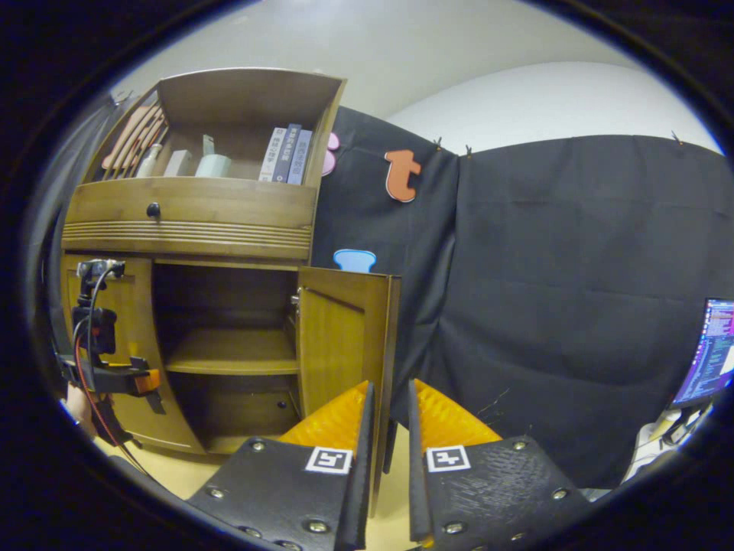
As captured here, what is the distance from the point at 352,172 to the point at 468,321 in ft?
2.55

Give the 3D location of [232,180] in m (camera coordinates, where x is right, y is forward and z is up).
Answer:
(-0.236, 0.349, 0.184)

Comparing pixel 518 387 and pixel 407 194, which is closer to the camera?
pixel 518 387

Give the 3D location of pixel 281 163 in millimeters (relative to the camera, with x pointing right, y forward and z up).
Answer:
(-238, 578, 343)

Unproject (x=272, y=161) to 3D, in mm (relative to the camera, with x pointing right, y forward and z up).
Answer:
(-265, 570, 351)

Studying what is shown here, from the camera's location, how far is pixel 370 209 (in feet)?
2.99

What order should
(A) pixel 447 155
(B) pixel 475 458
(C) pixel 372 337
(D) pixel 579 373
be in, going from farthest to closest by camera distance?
(A) pixel 447 155 > (D) pixel 579 373 > (C) pixel 372 337 > (B) pixel 475 458

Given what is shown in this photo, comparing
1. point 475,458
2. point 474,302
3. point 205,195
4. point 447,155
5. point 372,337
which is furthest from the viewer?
point 447,155

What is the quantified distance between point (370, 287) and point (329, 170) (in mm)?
824

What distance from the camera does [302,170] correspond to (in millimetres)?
595

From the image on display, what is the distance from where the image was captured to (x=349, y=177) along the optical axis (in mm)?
885

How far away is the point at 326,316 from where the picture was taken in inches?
11.74

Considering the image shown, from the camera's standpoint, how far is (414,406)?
0.332ft

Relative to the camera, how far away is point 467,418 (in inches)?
3.39

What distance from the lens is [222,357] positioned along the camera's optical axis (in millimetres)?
424

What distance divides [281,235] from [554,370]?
82.0 cm

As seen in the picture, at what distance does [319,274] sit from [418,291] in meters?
0.69

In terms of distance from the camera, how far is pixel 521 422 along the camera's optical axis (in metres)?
0.54

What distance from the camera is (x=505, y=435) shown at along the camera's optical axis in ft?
1.86

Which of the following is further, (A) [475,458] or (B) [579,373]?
(B) [579,373]

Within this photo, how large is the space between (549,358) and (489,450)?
746 mm

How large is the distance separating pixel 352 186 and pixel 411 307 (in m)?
0.58

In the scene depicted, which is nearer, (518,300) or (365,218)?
(518,300)
